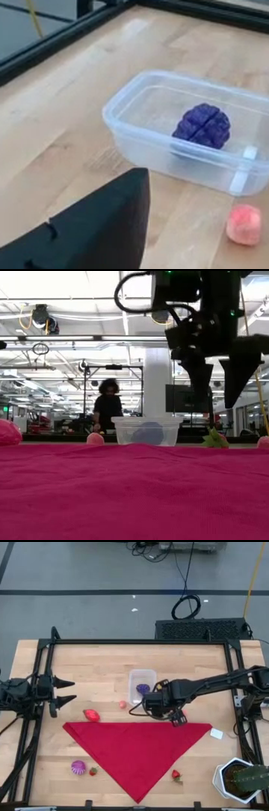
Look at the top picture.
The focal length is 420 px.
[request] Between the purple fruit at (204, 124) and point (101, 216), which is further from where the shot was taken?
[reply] purple fruit at (204, 124)
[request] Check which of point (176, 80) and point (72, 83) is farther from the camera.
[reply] point (72, 83)
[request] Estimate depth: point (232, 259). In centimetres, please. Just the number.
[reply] 31.5
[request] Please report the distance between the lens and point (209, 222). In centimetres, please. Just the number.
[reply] 34.7
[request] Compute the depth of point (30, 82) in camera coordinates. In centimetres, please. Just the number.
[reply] 53.5
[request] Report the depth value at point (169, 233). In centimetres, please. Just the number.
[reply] 33.9
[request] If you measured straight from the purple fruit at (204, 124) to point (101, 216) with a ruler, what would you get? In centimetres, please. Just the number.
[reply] 32.3
